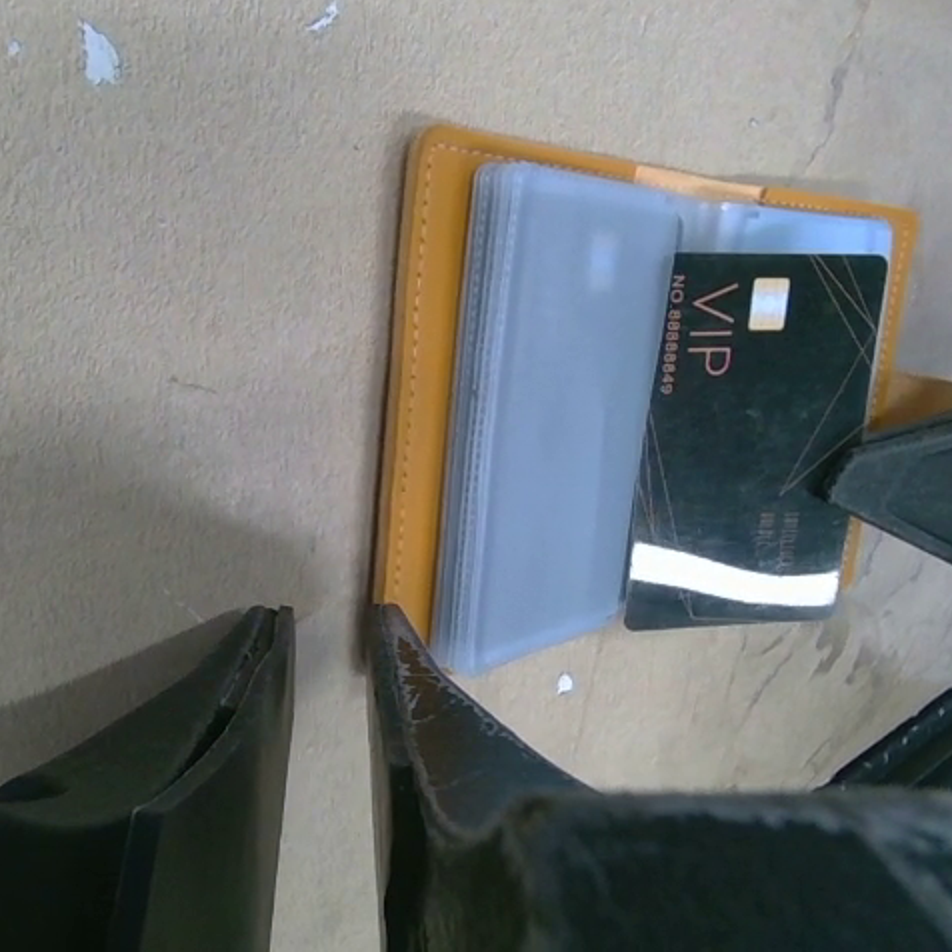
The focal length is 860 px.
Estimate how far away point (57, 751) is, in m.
0.135
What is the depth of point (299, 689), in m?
0.160
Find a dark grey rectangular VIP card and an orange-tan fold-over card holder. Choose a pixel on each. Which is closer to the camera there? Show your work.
Dark grey rectangular VIP card: pixel (769, 347), depth ≈ 18.6 cm
Orange-tan fold-over card holder: pixel (451, 151), depth ≈ 14.7 cm
Comparison: 14.7 < 18.6
Closer: orange-tan fold-over card holder
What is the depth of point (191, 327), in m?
0.131
